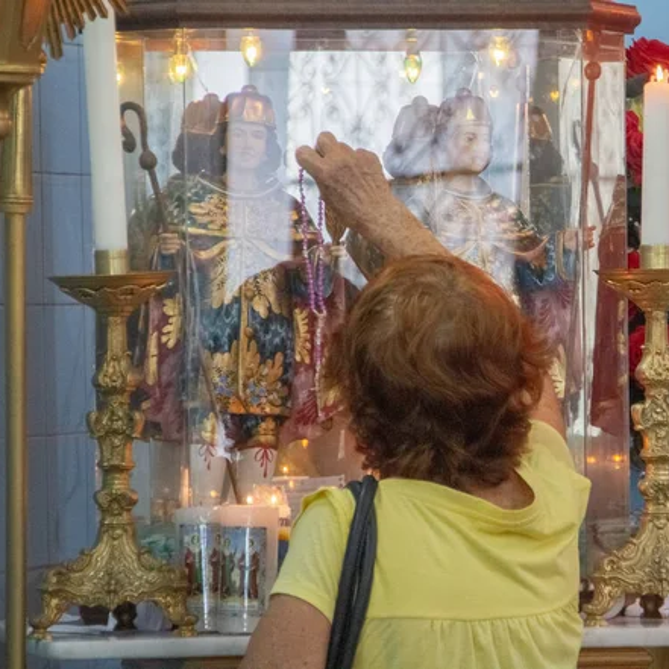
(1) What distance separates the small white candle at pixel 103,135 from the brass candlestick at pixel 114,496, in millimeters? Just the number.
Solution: 452
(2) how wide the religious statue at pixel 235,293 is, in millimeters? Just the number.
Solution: 221
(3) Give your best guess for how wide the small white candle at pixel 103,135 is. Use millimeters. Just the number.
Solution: 38
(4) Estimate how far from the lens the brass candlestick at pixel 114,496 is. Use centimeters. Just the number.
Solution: 324
